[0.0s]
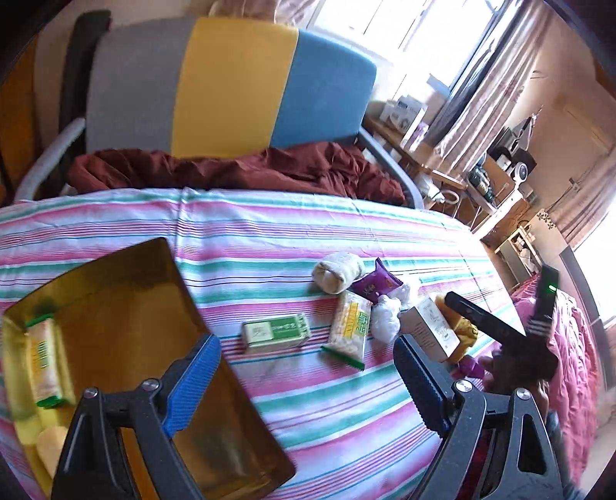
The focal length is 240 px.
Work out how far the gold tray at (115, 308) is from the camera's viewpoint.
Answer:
around 0.210 m
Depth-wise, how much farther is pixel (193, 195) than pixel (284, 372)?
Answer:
around 0.101 m
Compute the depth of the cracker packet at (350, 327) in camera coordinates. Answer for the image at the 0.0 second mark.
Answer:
around 0.290 m
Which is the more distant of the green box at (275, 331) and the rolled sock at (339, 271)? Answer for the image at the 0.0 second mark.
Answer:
the rolled sock
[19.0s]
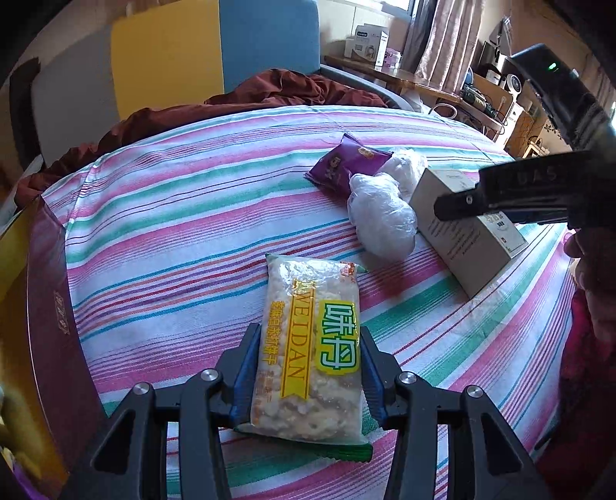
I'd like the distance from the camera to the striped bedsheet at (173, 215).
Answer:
around 0.167 m
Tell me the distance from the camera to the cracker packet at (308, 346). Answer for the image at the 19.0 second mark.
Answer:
around 0.099 m
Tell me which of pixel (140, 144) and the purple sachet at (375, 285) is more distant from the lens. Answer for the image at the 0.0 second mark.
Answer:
pixel (140, 144)
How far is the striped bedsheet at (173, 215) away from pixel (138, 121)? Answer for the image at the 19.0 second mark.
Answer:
around 0.244 m
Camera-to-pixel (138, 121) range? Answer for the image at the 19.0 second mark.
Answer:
around 0.240 m
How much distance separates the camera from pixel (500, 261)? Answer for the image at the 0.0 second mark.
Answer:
around 2.178 m
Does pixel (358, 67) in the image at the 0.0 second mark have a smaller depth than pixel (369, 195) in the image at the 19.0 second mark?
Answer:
no
